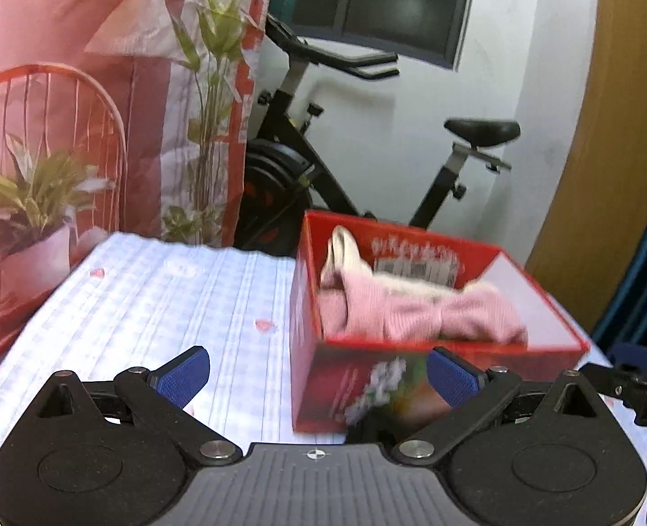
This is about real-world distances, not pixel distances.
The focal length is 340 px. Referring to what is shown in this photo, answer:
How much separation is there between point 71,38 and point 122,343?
16.40 inches

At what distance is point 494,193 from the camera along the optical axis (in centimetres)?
120.0

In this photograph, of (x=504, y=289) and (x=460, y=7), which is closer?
(x=504, y=289)

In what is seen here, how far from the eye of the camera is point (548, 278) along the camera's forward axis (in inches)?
28.69

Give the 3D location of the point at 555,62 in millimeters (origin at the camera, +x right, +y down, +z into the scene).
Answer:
(769, -666, 767)

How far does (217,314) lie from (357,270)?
0.199 m

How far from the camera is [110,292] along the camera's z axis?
1.272 ft

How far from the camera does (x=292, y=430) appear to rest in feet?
0.948

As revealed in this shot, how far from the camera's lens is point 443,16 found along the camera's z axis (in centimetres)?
106.6

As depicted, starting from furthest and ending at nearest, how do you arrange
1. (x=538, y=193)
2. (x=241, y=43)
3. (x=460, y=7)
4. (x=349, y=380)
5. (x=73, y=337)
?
(x=460, y=7)
(x=538, y=193)
(x=241, y=43)
(x=73, y=337)
(x=349, y=380)

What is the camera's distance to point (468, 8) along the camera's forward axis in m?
0.945

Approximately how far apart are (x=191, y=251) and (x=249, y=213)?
2.149 feet

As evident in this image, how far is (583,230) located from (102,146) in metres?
1.028

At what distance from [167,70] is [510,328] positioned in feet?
2.285

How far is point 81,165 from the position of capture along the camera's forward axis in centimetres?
40.6

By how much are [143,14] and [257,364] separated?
0.576 metres

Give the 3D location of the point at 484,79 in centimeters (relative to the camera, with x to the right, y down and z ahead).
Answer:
(62.3, -70.7, 105.7)

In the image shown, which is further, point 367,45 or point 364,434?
point 367,45

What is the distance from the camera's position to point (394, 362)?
24.1 cm

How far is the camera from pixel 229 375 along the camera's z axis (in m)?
0.330

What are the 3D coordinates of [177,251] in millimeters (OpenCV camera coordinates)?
(-240, -19, 521)

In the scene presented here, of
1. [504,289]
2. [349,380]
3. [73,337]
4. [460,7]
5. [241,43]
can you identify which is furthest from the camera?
[460,7]
